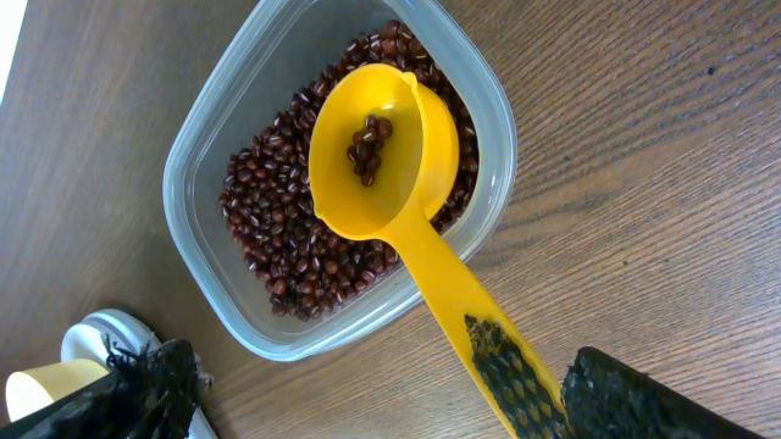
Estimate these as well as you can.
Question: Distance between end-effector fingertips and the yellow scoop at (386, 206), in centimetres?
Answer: roughly 8.6 centimetres

